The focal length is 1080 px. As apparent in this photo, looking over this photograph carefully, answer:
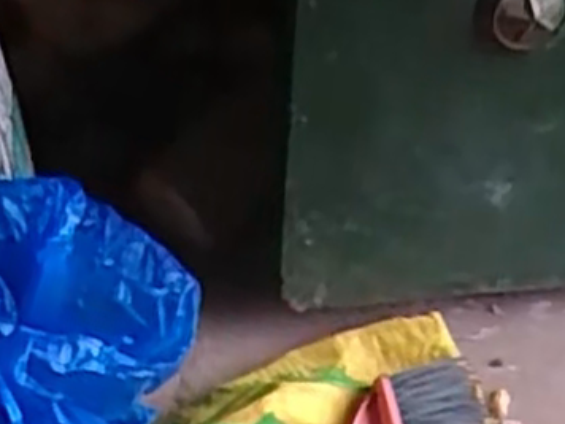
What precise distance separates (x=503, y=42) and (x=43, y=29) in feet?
1.899

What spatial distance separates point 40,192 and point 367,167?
343 mm

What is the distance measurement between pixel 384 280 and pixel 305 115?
8.80 inches

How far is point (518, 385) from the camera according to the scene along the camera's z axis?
1061 millimetres

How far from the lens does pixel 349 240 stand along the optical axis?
3.488 feet

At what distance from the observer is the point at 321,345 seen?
1.066 meters

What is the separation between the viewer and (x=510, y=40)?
951mm

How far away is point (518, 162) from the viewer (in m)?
1.037

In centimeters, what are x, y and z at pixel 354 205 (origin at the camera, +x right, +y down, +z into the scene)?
(7.0, -0.6, 102.9)

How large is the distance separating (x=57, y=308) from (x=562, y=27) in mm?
498

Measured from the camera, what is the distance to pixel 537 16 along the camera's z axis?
0.929m

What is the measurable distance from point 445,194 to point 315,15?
0.241m

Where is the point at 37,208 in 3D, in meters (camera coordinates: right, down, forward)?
(-0.163, -0.001, 0.756)

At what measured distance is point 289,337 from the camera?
44.56 inches

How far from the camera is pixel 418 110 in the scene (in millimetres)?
980

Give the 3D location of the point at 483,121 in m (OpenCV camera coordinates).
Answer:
(0.189, -0.085, 1.007)

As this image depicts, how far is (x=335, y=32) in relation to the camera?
908mm

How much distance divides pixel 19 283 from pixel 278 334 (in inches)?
17.39
